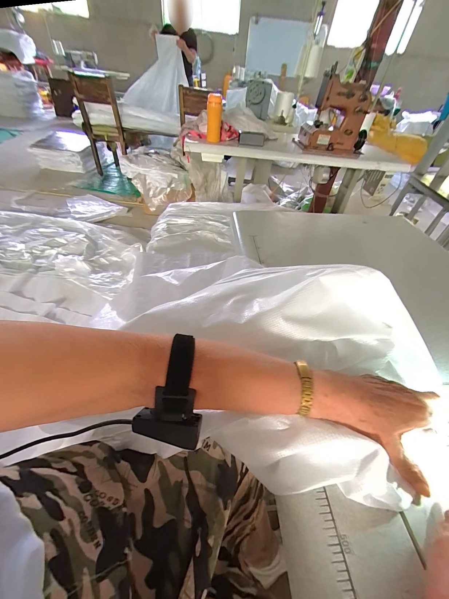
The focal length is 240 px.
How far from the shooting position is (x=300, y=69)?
135.4 centimetres

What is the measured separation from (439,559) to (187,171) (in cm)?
182.9

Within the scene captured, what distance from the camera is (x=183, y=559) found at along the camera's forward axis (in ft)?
1.015

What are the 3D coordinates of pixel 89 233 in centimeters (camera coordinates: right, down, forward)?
(-91.3, -45.0, 160.4)

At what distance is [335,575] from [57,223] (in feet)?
6.800

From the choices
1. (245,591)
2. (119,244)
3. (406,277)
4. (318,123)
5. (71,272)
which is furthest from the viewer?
(119,244)

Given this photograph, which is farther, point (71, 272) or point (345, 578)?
point (71, 272)

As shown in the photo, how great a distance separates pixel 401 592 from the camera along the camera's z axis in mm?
186

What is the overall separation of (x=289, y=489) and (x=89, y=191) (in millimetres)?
2443

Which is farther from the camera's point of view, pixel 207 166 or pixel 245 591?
pixel 207 166

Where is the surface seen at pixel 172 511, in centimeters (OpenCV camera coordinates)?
(-7.6, 31.2, 34.9)

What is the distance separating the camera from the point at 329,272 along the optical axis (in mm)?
308

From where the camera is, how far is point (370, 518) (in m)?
0.216

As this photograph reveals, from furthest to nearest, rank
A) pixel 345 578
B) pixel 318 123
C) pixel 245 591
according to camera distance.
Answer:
pixel 318 123 → pixel 245 591 → pixel 345 578

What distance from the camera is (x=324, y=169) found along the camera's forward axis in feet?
4.474

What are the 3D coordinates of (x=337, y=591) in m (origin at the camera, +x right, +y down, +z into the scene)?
(0.088, 0.227, 0.184)

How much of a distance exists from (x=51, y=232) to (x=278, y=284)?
1817mm

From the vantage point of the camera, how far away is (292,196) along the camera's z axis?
2259 millimetres

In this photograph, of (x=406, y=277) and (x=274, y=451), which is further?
(x=406, y=277)

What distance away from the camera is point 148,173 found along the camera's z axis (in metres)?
1.610

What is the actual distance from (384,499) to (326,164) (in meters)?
1.470

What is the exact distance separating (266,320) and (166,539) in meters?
0.333

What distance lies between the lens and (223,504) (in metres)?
0.347
